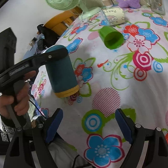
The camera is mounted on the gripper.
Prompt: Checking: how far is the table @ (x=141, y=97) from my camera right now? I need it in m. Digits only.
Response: 0.113

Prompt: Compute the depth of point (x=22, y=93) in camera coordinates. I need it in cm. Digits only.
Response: 12.2

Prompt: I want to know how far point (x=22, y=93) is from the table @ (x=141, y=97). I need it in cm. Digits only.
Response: 22.4

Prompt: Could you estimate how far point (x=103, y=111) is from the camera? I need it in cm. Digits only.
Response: 14.5

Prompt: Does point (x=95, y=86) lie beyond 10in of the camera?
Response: No

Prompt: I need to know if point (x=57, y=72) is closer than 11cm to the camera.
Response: No

